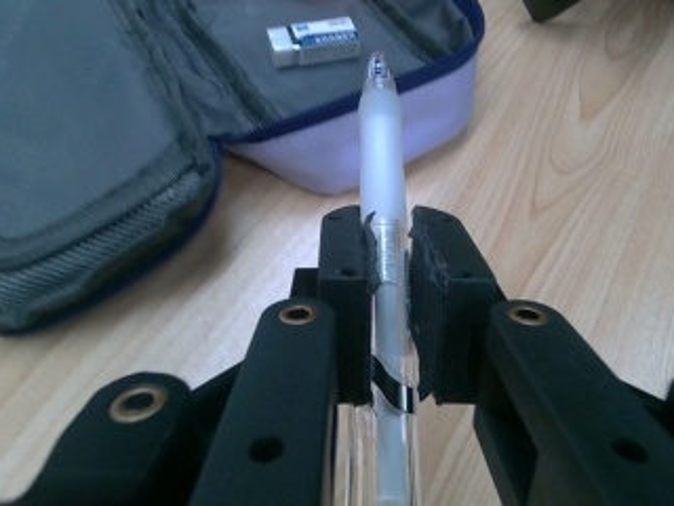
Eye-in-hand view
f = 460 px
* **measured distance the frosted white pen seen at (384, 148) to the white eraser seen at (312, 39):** 13 cm.
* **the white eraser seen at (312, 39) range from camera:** 22 cm.
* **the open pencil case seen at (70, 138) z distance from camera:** 18 cm.
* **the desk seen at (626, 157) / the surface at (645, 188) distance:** 2 cm.
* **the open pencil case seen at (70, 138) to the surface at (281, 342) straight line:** 15 cm.
